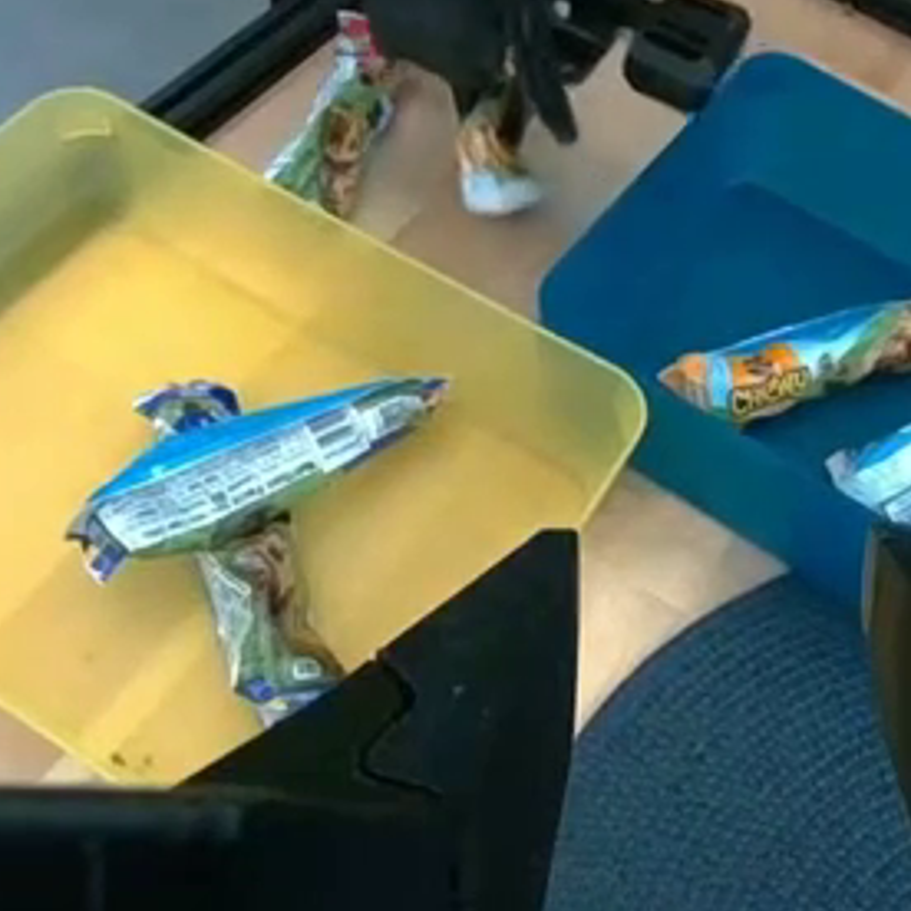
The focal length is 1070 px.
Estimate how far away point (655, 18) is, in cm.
39.7
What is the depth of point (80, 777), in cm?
33.0
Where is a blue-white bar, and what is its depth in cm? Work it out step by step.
Position in the image: (259, 457)
Edges: (85, 550), (389, 376)
Size in pixels = sqrt((389 - 85)**2 + (550 - 376)**2) = 350 px
True size ~ 11.6 cm
Depth = focal length * true size / size in pixels = 1070 * 11.6 / 350 = 35.5 cm
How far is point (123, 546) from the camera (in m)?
0.333
